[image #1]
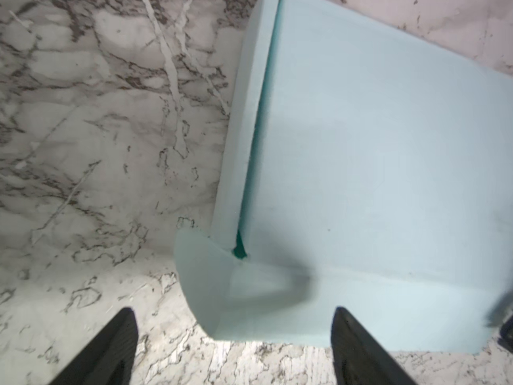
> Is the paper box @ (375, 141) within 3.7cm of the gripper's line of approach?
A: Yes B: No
B: No
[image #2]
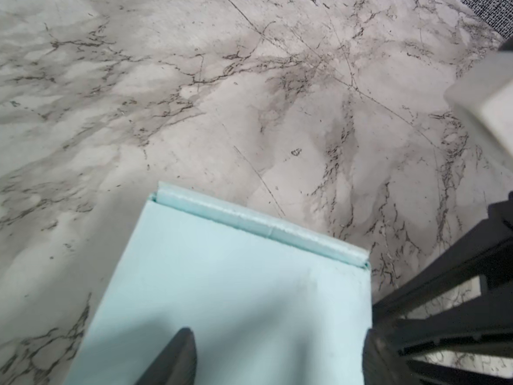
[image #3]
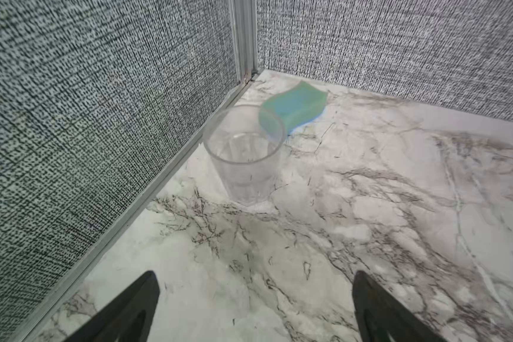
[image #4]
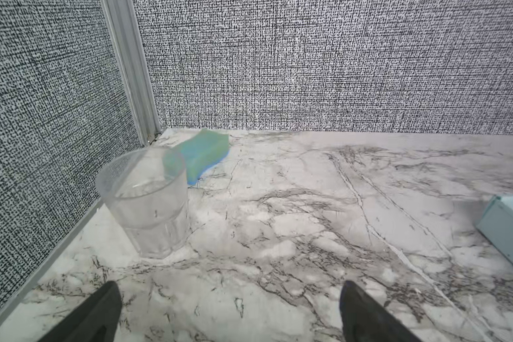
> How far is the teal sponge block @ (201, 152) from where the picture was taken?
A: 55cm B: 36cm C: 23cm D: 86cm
B: 36cm
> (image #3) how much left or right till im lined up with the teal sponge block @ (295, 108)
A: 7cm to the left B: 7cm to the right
B: 7cm to the right
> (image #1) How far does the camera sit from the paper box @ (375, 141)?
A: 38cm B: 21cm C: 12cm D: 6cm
C: 12cm
